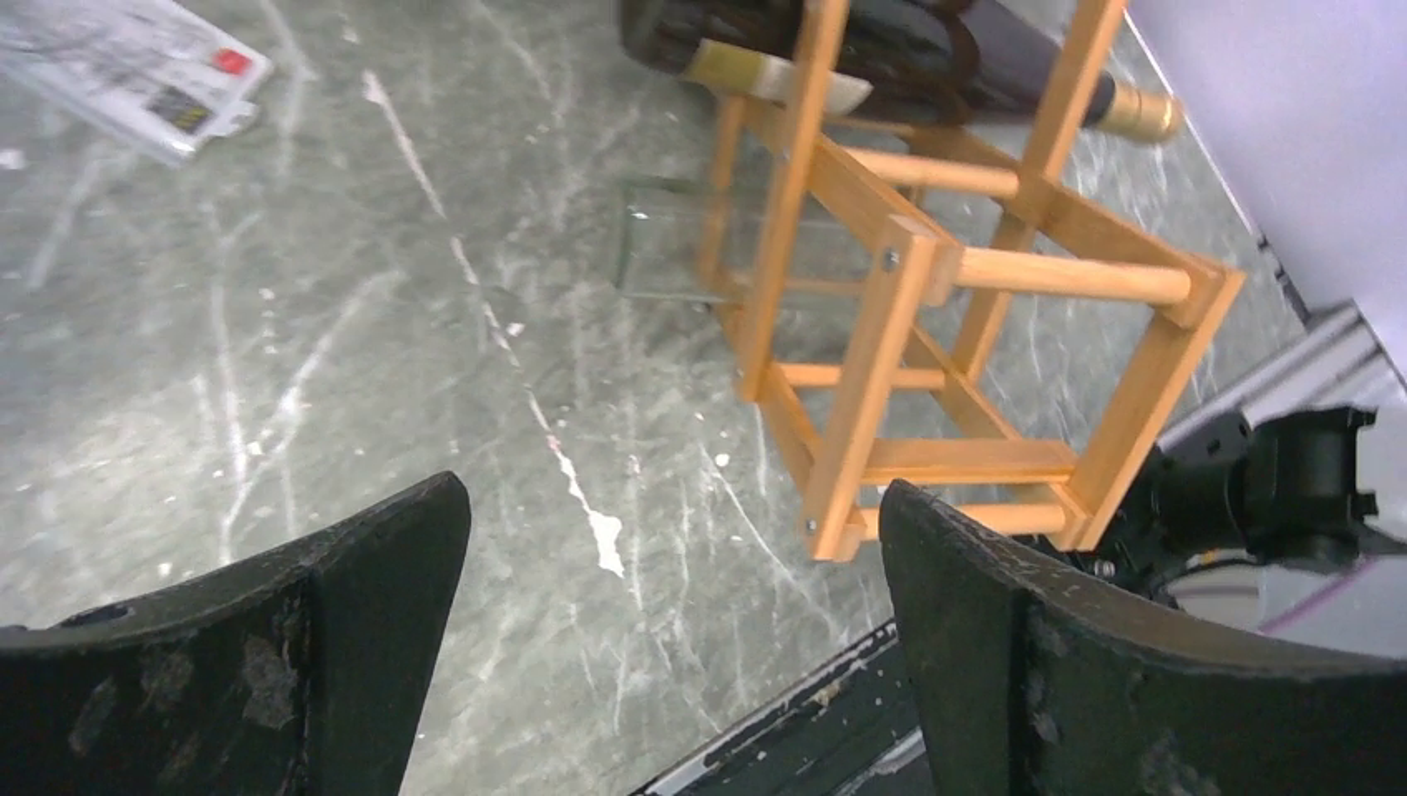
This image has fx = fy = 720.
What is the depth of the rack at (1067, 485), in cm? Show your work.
Real span ≈ 22.8 cm
Opposite edges: (699, 280), (1241, 280)
Span in the image = 1241 − 699 = 542 px
Depth = focal length × real span ÷ span in the image = 720 × 22.8 ÷ 542 = 30.3 cm
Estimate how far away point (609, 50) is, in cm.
46.2
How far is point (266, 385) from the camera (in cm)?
36.6
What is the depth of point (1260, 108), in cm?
60.4
